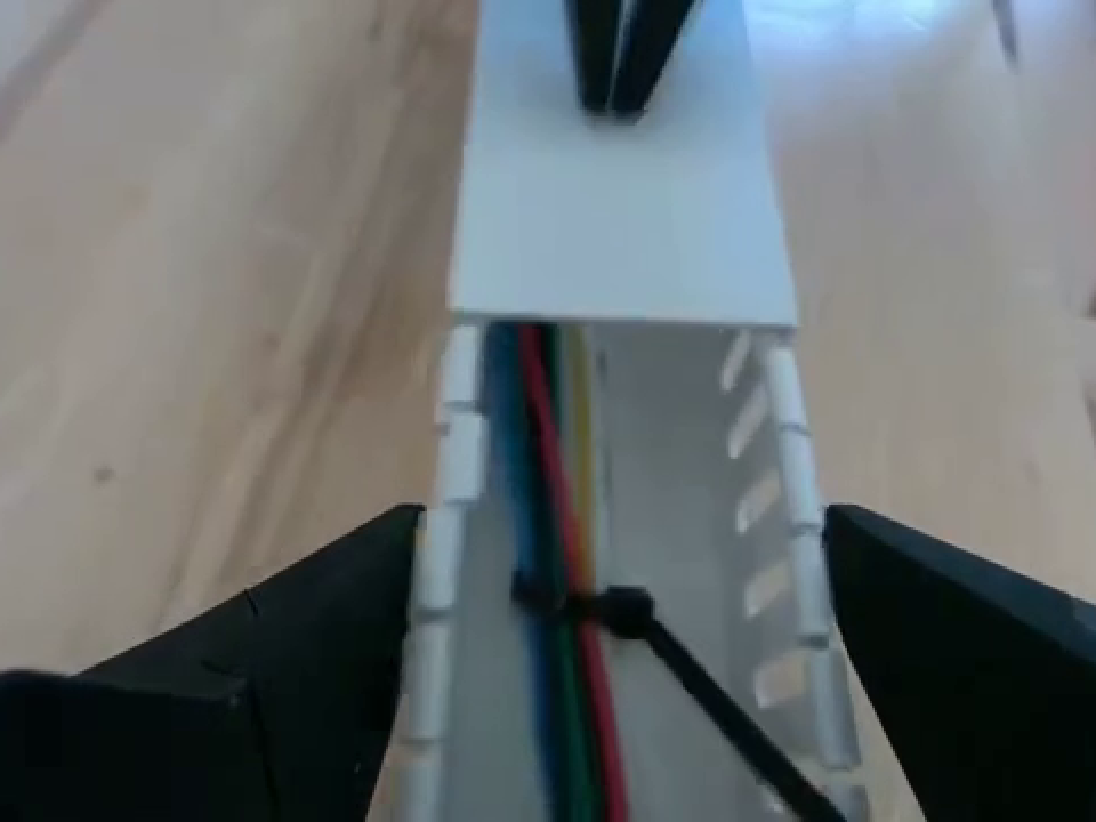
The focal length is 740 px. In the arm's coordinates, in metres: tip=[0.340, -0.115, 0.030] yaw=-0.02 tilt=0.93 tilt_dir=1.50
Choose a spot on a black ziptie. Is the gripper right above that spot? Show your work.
Black ziptie: pixel (597, 610)
Going straight down, the gripper lands at: (591, 609)
Offset right in the picture ≈ 0.001 m
Offset up in the picture ≈ 0.000 m
Picture right, in the arm's axes = (cos(yaw), sin(yaw)) = (cos(-0.02), sin(-0.02)) = (1.000, -0.020)
Picture up, in the arm's axes = (-sin(yaw), cos(yaw)) = (0.020, 1.000)
Move = offset right × picture right + offset up × picture up = 0.001 × (1.000, -0.020) + 0.000 × (0.020, 1.000) = (0.001, 0.000) m
Goal = tip + move = (0.340, -0.115) + (0.001, 0.000) = (0.341, -0.115) m
Length of the move = √(0.001² + 0.000²) = 0.001 m
Lined up (within 0.02 m)? 0.001 < 0.02, so yes
